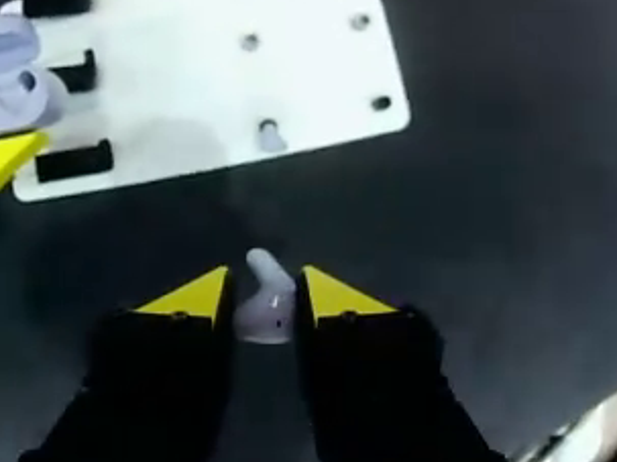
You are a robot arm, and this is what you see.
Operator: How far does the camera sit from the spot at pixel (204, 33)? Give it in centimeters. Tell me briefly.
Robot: Approximately 26.8 centimeters.
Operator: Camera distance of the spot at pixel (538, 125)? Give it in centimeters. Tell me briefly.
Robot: Roughly 30.6 centimeters from the viewpoint.
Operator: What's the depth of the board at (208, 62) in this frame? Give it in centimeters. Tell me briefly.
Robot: Roughly 27.1 centimeters from the viewpoint.
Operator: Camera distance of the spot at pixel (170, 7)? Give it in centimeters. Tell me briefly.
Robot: About 26.2 centimeters from the camera.
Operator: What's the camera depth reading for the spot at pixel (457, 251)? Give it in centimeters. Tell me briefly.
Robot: 31.5 centimeters from the camera.
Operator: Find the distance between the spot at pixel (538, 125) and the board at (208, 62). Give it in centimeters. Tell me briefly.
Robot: I'd say 26.0 centimeters.
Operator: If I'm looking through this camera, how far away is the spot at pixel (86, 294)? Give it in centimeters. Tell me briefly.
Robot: 29.3 centimeters.
